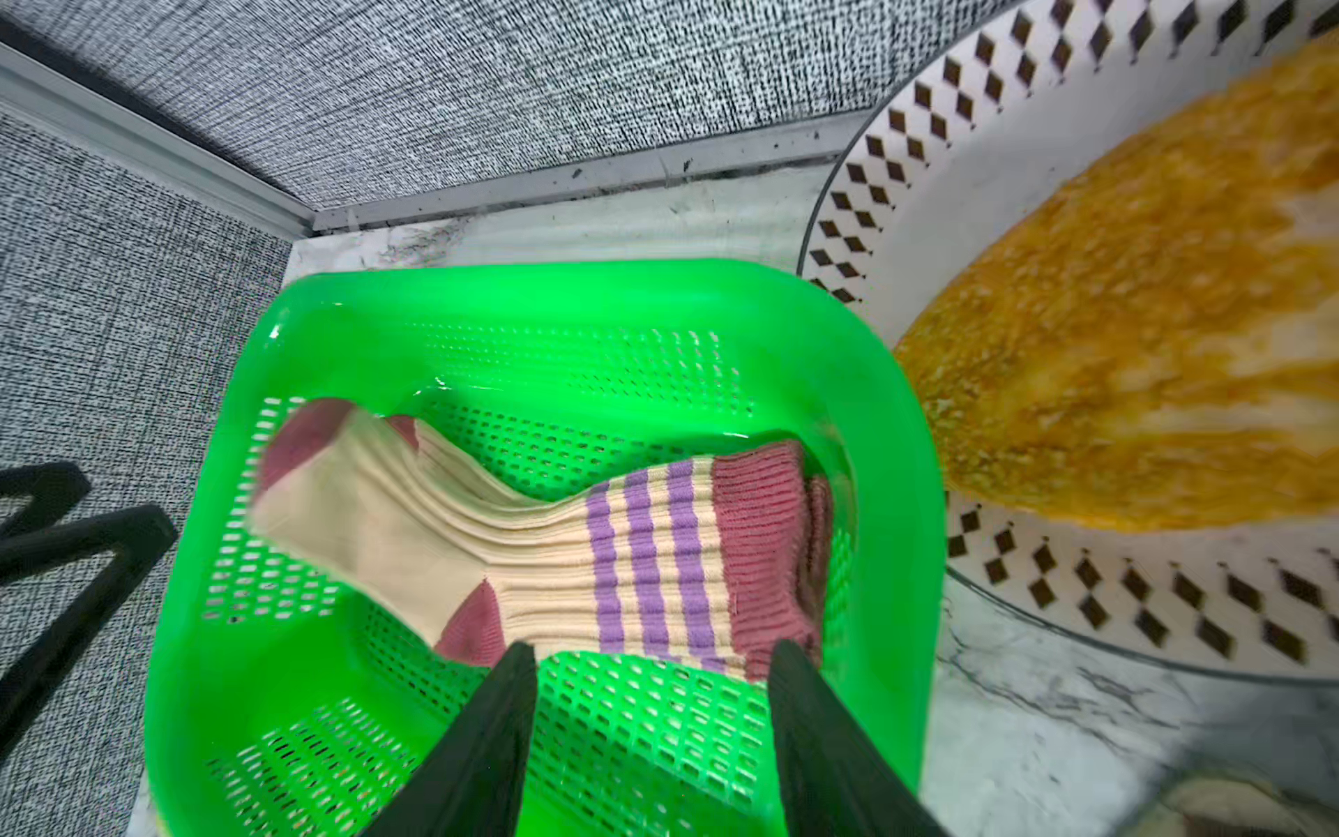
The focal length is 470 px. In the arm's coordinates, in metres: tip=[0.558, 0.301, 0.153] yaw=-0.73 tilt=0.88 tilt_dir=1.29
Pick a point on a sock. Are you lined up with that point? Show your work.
Sock: at (676, 565)
Spot straight below the gripper: (774, 623)
Gap right in the picture ≈ -0.041 m
Gap up in the picture ≈ 0.019 m
Picture right, in the arm's axes = (cos(yaw), sin(yaw)) = (cos(-0.73), sin(-0.73)) = (0.745, -0.667)
Picture up, in the arm's axes = (-sin(yaw), cos(yaw)) = (0.667, 0.745)
Move = gap right * picture right + gap up * picture up = -0.041 * (0.745, -0.667) + 0.019 * (0.667, 0.745) = (-0.018, 0.042) m
New position = tip + move = (0.558, 0.301) + (-0.018, 0.042) = (0.540, 0.343) m
Length of the move = sqrt((-0.018)^2 + 0.042^2) = 0.046 m
Lined up (within 0.02 m)? 0.046 >= 0.02, so no
